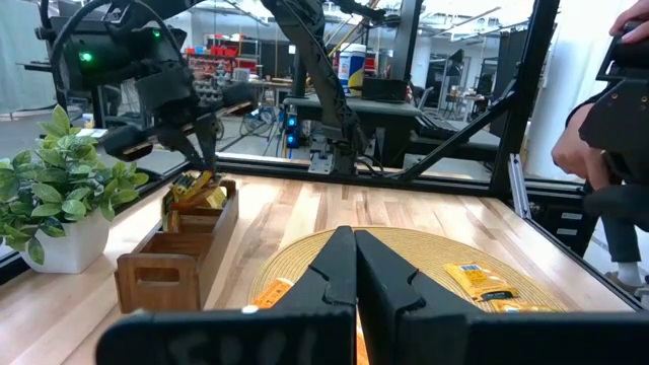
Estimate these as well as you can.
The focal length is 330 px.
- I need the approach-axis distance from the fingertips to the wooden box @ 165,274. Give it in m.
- 0.175 meters
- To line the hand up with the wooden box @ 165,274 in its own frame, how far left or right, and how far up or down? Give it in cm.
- 17.0 centimeters to the left, 13.6 centimeters down
